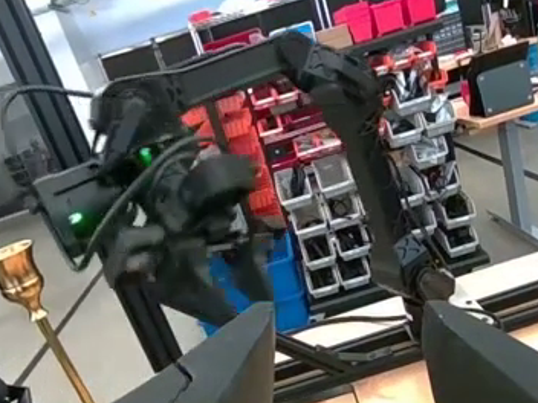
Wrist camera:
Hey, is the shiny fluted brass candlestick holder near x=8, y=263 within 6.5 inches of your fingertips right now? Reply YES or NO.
NO

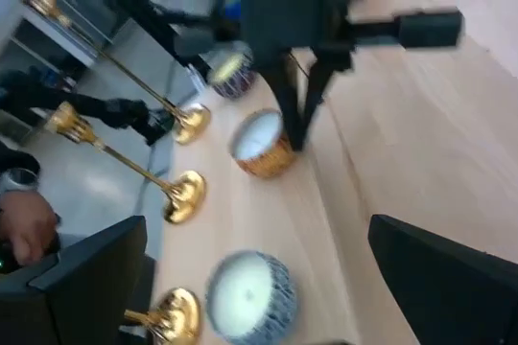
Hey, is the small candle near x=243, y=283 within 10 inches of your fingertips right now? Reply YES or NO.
YES

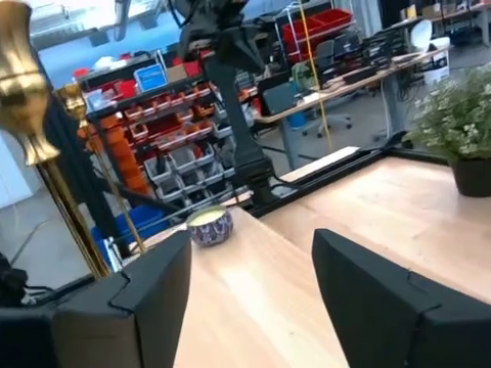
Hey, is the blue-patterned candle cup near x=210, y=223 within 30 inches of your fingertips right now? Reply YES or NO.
YES

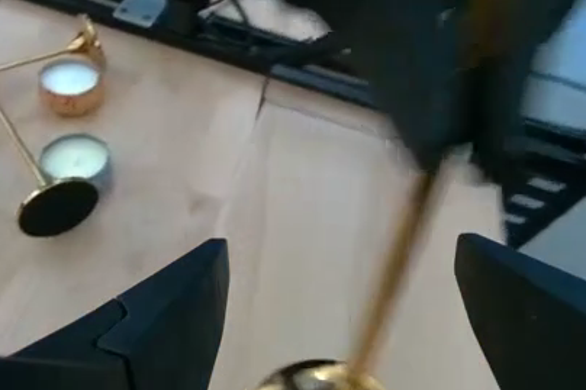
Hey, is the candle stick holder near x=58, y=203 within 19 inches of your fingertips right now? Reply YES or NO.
YES

